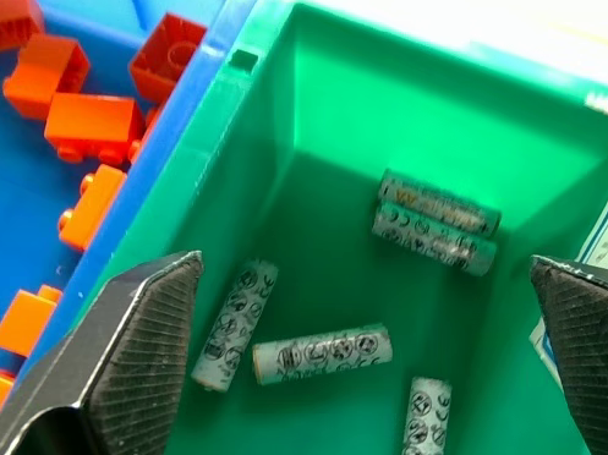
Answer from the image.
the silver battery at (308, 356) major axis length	5.0 centimeters.
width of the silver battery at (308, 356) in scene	1.4 centimeters.
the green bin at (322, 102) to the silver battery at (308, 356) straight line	9.6 centimeters.
